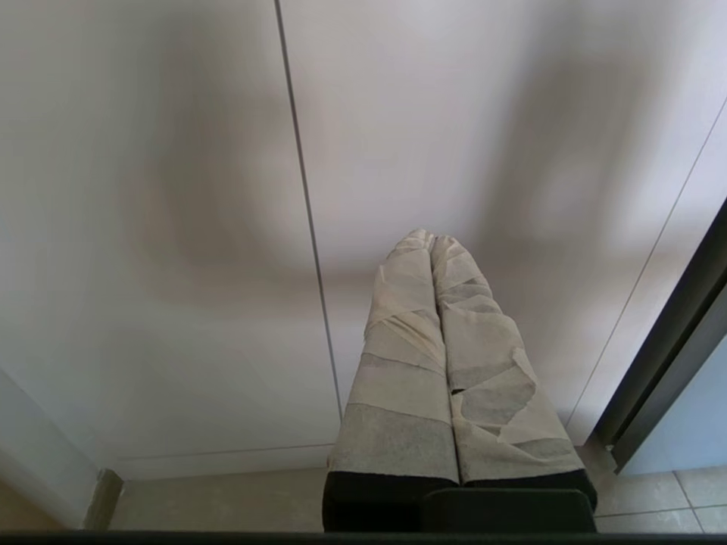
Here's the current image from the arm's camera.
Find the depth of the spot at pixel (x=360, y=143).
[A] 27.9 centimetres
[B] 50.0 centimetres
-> B
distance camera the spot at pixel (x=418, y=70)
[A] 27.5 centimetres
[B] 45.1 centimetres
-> B
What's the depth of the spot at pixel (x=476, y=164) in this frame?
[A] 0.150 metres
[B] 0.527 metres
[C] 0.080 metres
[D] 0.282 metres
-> B
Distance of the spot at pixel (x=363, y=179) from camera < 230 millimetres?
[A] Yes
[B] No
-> B
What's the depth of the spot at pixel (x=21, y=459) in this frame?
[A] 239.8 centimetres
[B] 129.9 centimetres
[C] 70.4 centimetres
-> C
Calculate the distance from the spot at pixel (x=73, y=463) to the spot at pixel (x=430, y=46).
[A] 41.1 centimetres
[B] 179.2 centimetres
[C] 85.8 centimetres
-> C
